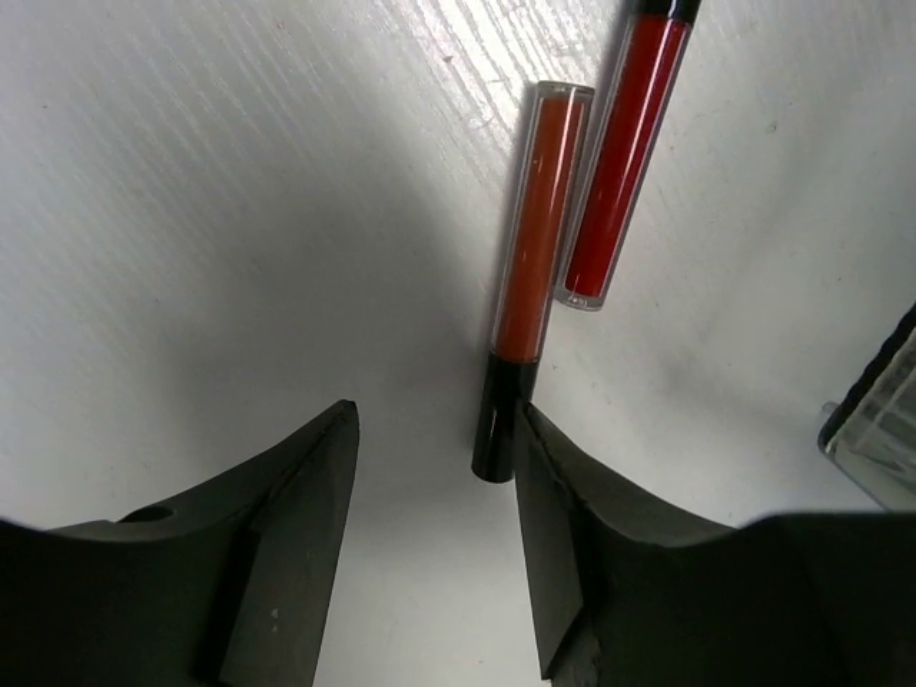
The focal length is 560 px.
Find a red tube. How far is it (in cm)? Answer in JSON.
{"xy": [660, 29], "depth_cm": 11.7}
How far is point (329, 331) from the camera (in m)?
0.148
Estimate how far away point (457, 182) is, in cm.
13.6
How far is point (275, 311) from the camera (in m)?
0.144
